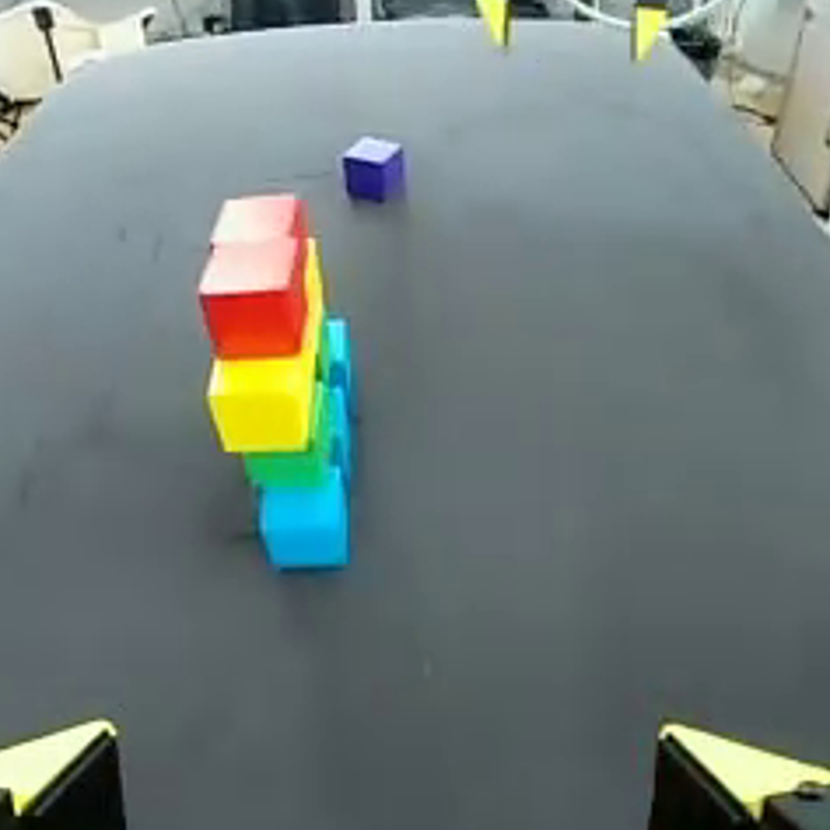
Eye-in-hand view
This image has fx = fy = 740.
[request] Assuming identical actual sizes, which would cover fewer pixels: the blue cube at pixel (299, 520) or the purple cube at pixel (369, 162)?
[reply] The purple cube.
[request] If this image loads line by line from the top down, which of the purple cube at pixel (369, 162) or the blue cube at pixel (299, 520) appears on screen first?
[reply] The purple cube.
[request] For someone behind the camera facing the same way, is the red cube at pixel (253, 278) on their right-hand side?
[reply] No.
[request] With the gripper at the image centre, which of its sides is more likely to bump the red cube at pixel (253, 278), left or right?
[reply] Left.
[request] With y measured upward from the image's bottom edge, is the y of the blue cube at pixel (299, 520) less than the y of the red cube at pixel (253, 278)?
[reply] Yes.
